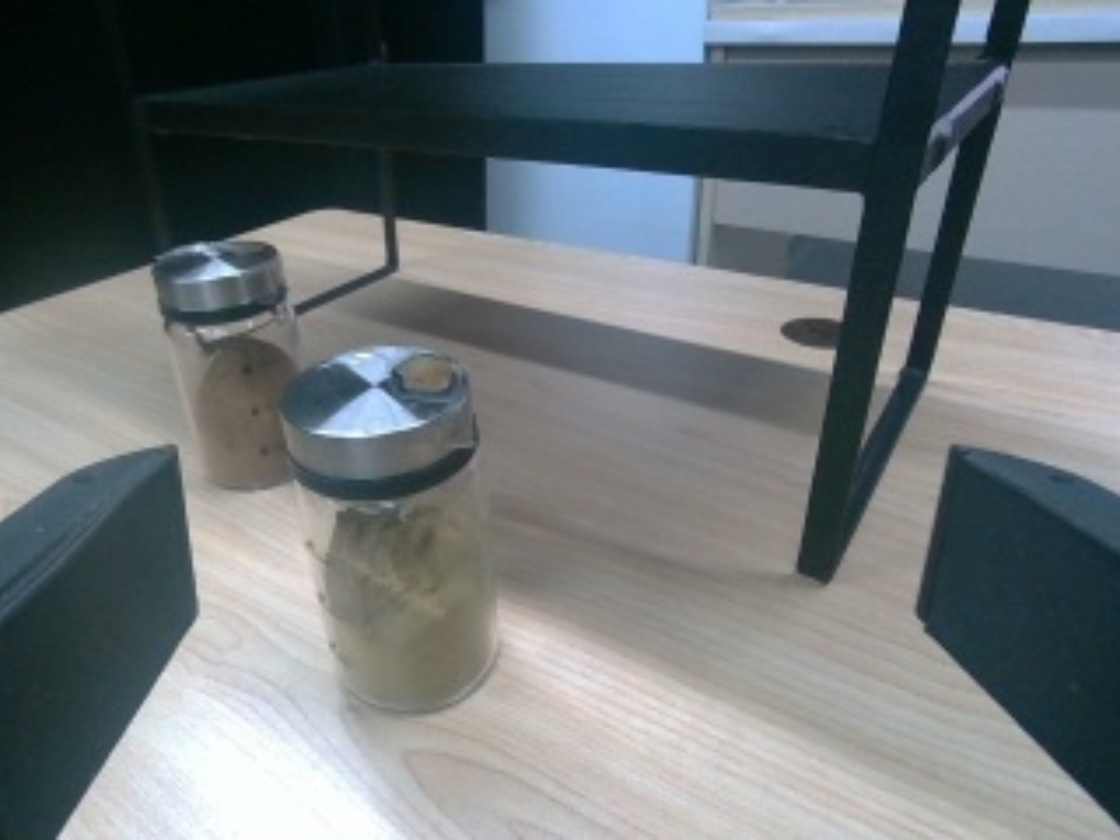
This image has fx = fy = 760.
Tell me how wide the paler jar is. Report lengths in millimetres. 68
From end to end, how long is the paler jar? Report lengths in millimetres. 149
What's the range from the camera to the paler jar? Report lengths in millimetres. 277
